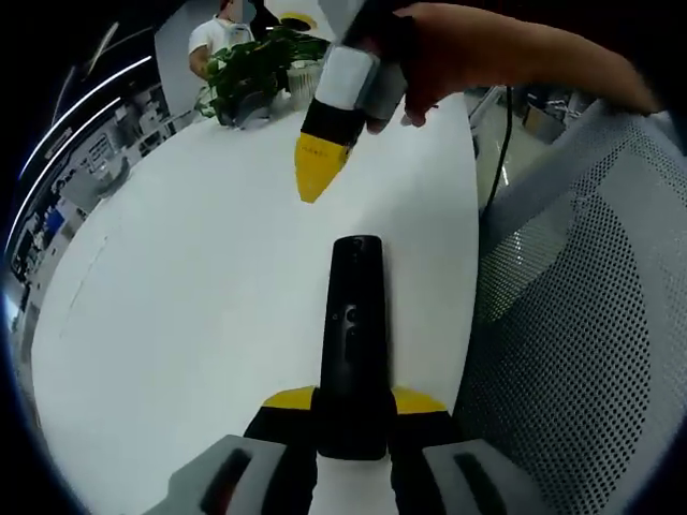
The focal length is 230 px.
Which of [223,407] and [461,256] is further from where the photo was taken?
[461,256]

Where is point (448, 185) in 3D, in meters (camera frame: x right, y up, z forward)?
(0.111, 0.106, 0.237)

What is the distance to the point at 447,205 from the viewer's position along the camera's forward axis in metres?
0.214

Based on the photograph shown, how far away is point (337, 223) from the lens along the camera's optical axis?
20.2 centimetres

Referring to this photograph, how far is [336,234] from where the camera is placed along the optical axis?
194 mm

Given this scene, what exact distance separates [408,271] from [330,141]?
10.8 centimetres

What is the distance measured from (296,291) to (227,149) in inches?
14.95

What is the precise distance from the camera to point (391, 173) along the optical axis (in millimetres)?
251

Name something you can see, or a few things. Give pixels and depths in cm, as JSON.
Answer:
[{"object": "black remote", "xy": [354, 333], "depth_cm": 11.3}]

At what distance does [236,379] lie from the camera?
12.5cm

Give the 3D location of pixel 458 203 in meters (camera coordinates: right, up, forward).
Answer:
(0.112, 0.076, 0.216)

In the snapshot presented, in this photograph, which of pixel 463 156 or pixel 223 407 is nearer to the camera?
pixel 223 407

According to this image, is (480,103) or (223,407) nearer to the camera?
(223,407)

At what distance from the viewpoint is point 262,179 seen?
0.844 ft

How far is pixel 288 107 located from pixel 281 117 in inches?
3.69

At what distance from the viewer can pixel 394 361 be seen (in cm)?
13.2

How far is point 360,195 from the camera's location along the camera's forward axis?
0.738ft

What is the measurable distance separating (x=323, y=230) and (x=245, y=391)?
5.70 inches
